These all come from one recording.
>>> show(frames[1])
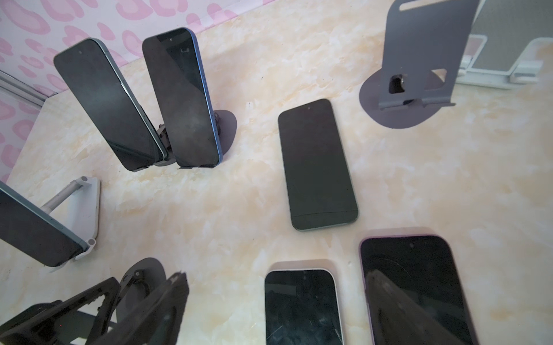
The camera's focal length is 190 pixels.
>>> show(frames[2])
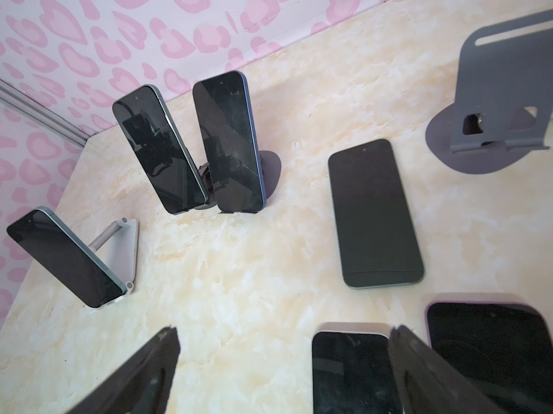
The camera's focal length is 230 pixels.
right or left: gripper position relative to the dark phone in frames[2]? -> left
